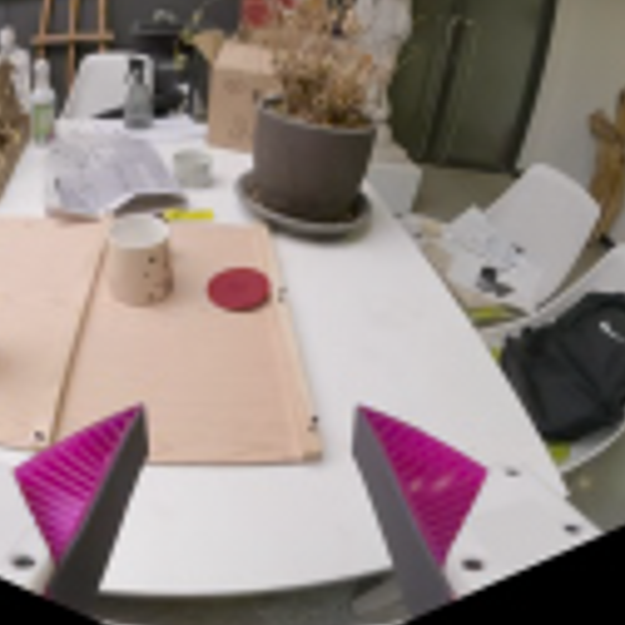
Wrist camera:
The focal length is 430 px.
Of the two, the small cup @ 141,265 and the spot at pixel 453,7, the farther is the spot at pixel 453,7.
Looking through the camera, the white table @ 443,394 is about 550 mm away.
Looking through the camera, the spot at pixel 597,151 is about 2787 mm away.
Along the camera's viewing axis, the spot at pixel 453,71 is 3014 mm out.
From the camera's viewpoint, the closer of the spot at pixel 548,324 and the spot at pixel 468,17 is the spot at pixel 548,324.
In terms of distance to the camera, between the spot at pixel 220,161 and the spot at pixel 195,463 the larger belongs to the spot at pixel 220,161.
distance from the small cup @ 141,265 to the white table @ 443,394 is roughly 425 mm
